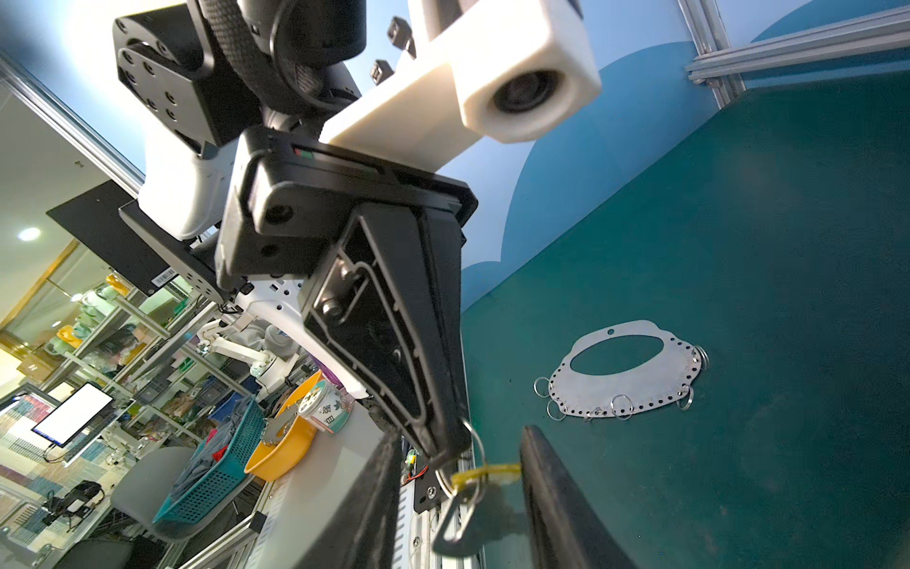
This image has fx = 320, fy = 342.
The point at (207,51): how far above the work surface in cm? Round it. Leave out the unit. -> 42
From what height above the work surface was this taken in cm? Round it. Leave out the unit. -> 33
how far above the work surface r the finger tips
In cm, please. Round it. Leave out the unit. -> 26
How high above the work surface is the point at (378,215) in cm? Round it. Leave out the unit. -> 32
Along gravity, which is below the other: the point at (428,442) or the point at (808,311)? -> point at (808,311)
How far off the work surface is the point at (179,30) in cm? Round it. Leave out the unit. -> 44
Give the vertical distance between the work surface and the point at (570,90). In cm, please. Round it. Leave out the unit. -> 31
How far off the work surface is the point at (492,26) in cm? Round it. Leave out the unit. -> 34
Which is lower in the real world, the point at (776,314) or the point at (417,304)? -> point at (776,314)
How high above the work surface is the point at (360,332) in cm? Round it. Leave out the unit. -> 29
